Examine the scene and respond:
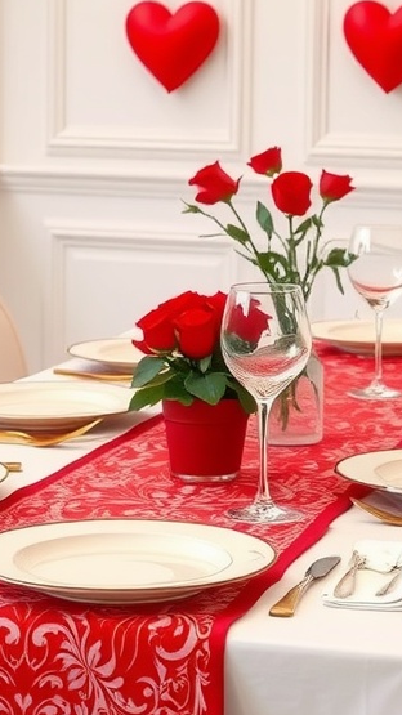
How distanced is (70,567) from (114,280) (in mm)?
3102

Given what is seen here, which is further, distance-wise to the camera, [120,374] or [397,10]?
[397,10]

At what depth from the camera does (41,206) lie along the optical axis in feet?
15.3

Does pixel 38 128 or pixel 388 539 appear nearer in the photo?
pixel 388 539

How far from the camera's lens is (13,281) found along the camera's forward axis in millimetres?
4723

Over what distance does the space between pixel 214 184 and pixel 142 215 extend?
2580mm

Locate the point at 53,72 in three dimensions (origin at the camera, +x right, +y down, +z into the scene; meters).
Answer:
(-0.40, -0.77, 4.59)

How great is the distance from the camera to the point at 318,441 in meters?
2.13

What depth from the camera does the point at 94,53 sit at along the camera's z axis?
179 inches

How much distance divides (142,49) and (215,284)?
25.3 inches

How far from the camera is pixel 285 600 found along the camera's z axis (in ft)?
4.77

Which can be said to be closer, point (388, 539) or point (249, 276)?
point (388, 539)

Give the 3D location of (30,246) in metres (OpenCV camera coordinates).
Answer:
(-0.47, -0.31, 4.68)

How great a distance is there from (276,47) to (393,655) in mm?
3204

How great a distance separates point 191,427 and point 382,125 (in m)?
2.55

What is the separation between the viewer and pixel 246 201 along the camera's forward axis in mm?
4426

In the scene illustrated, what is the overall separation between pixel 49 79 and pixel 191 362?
287cm

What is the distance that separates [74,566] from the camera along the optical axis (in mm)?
1543

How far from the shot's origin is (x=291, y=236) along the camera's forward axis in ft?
6.83

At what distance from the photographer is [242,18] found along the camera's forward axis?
4.37 meters

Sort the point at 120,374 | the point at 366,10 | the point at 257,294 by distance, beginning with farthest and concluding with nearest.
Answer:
the point at 366,10 → the point at 120,374 → the point at 257,294

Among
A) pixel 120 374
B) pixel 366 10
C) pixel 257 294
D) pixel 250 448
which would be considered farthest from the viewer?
pixel 366 10

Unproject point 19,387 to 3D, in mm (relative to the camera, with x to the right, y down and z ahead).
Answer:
(-254, 42, 2385)
